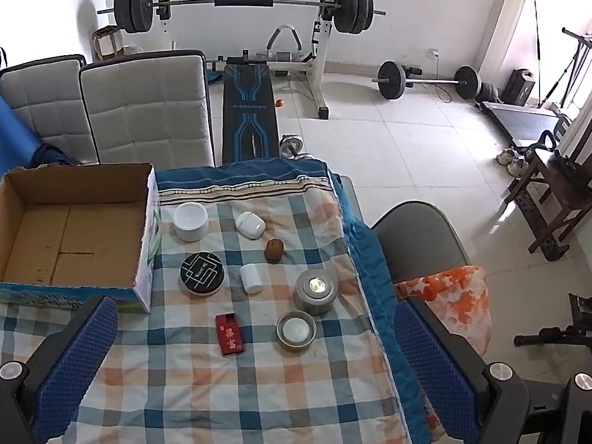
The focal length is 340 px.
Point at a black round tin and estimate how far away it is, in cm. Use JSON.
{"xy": [202, 273], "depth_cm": 57.1}
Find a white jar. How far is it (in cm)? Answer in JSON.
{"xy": [190, 221], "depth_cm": 63.1}
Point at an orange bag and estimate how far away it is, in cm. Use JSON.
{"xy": [453, 301], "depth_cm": 46.3}
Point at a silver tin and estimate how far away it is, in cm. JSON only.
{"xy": [314, 290], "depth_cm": 55.5}
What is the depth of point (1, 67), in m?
0.978
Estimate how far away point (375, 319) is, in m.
0.527
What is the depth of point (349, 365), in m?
0.483
